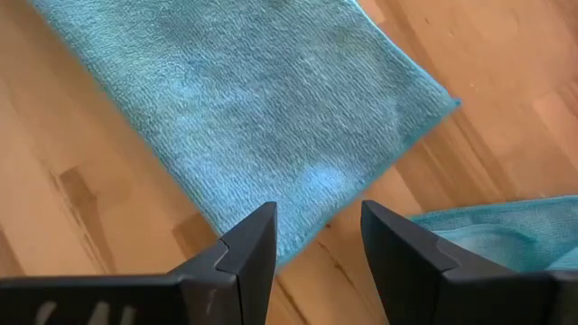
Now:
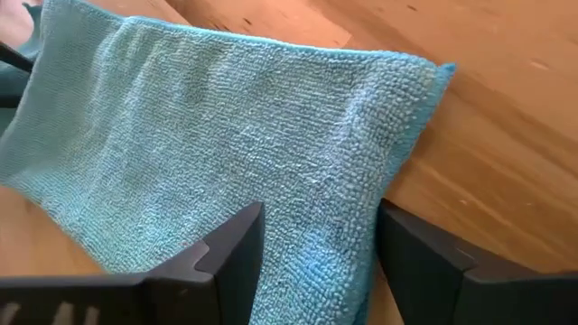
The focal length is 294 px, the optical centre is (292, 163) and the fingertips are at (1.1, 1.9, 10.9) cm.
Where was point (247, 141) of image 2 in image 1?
[306, 68]
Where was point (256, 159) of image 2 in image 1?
[307, 85]
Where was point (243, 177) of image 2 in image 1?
[292, 93]
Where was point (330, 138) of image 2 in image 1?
[366, 105]
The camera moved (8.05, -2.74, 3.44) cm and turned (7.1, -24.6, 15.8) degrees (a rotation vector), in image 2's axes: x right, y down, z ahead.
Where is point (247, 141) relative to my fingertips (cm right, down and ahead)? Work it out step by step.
In image 1: (306, 68)
Lens distortion: small
Corrected for the turn = (306, 68) rotated by (-7.1, 24.6, -15.8) degrees = (414, 81)
Disparity in x = 414 - 247 = 167 px
Pixels from centre = 414 - 292 = 122 px
Depth = (focal length * move right - pixels from centre * move ahead) / disparity = (294 * 8.05 - 122 * 3.44) / 167 = (2366.7 - 419.68) / 167 = 1947.02 / 167 = 11.7 cm
Right of the camera = (x - centre x) * depth / focal length = (247 - 292) * 11.7 / 294 = -1.8 cm
Down from the camera = (y - centre y) * depth / focal length = (141 - 163) * 11.7 / 294 = -0.9 cm
Offset = (right, down, depth) - fingertips = (-1.8, -0.9, 11.7) - (1.1, 1.9, 10.9) = (-2.9, -2.8, 0.8) cm
Would the fingertips close on that exact spot? no
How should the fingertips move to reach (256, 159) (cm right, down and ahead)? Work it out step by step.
In image 1: (307, 85)
Lens distortion: small
Corrected for the turn = (307, 85) rotated by (-7.1, 24.6, -15.8) degrees = (421, 97)
Disparity in x = 421 - 256 = 165 px
Pixels from centre = 421 - 292 = 129 px
Depth = (focal length * move right - pixels from centre * move ahead) / disparity = (294 * 8.05 - 129 * 3.44) / 165 = (2366.7 - 443.76) / 165 = 1922.94 / 165 = 11.7 cm
Right of the camera = (x - centre x) * depth / focal length = (256 - 292) * 11.7 / 294 = -1.4 cm
Down from the camera = (y - centre y) * depth / focal length = (159 - 163) * 11.7 / 294 = -0.2 cm
Offset = (right, down, depth) - fingertips = (-1.4, -0.2, 11.7) - (1.1, 1.9, 10.9) = (-2.5, -2.1, 0.8) cm
Would the fingertips close on that exact spot? maybe
